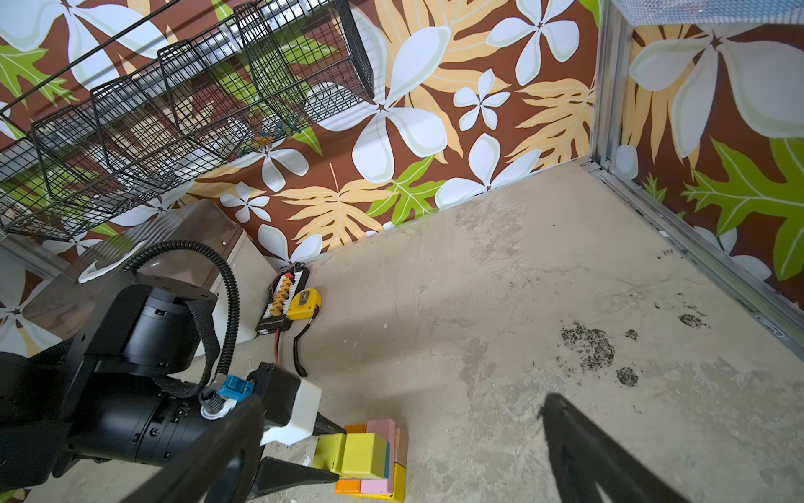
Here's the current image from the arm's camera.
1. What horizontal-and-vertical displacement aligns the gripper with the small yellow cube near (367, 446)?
Left 2.9 cm, down 18.1 cm.
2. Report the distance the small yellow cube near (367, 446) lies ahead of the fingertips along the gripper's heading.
9.6 cm.
